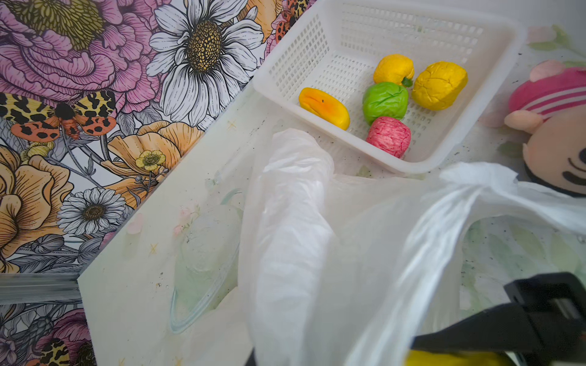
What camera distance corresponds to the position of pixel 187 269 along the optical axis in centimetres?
42.5

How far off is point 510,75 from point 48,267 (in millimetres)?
1030

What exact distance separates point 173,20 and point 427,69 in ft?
1.573

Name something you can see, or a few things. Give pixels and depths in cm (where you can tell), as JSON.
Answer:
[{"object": "plush doll", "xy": [555, 126]}, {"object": "white perforated basket", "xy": [333, 40], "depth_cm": 47.7}]

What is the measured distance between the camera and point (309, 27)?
43.9cm

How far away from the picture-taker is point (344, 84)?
459mm

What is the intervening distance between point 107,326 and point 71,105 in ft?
1.380

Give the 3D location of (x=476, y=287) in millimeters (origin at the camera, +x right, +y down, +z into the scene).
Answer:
(255, 139, 274)

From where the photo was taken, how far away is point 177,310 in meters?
0.398

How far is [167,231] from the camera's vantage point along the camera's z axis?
47.7 centimetres

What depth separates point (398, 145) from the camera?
315 mm

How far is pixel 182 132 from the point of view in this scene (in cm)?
54.2

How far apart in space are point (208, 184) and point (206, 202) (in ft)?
0.137

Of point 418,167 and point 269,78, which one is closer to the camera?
point 418,167

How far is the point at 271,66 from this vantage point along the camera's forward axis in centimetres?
41.8

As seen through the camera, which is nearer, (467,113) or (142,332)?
(467,113)

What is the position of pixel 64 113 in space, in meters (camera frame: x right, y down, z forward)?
(-0.399, -0.105, 0.371)

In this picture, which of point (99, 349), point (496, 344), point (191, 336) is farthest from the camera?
point (99, 349)
